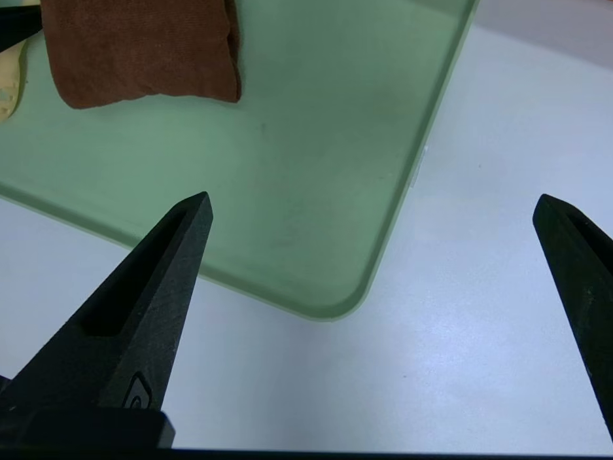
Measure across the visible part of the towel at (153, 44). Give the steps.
Real size ≈ 11.8 cm
Edge pixels: (47, 49), (239, 41)
Size in pixels = sqrt((239 - 47)^2 + (49 - 41)^2) = 192 px
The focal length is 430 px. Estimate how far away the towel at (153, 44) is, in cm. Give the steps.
Depth = focal length * real size / size in pixels = 430 * 11.8 / 192 = 26.4 cm
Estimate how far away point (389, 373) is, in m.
0.306
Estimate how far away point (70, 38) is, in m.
0.255
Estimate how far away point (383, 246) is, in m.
0.298
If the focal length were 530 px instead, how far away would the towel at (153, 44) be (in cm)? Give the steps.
Depth = focal length * real size / size in pixels = 530 * 11.8 / 192 = 32.6 cm
